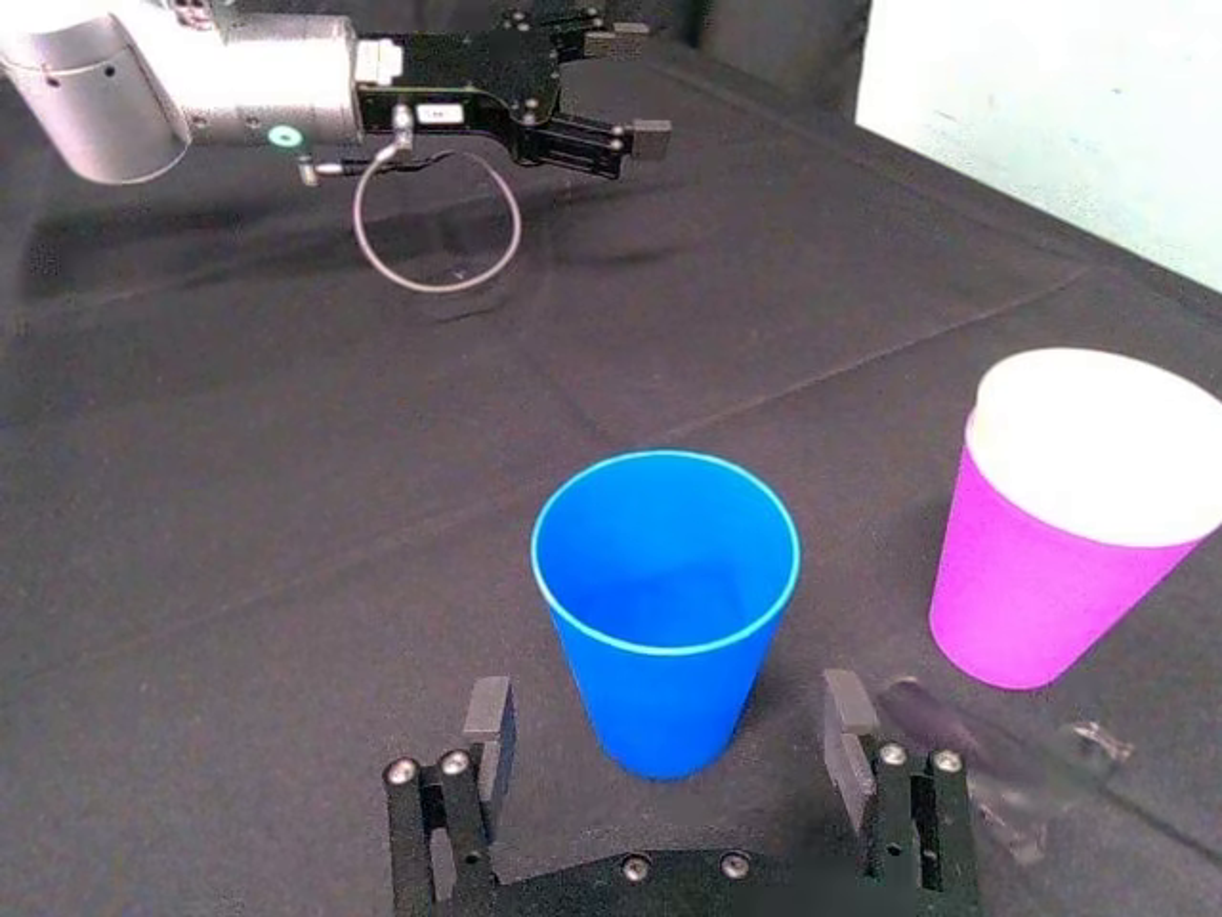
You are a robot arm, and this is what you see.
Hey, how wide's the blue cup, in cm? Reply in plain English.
Something like 5.9 cm.
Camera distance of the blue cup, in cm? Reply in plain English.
About 22.4 cm.
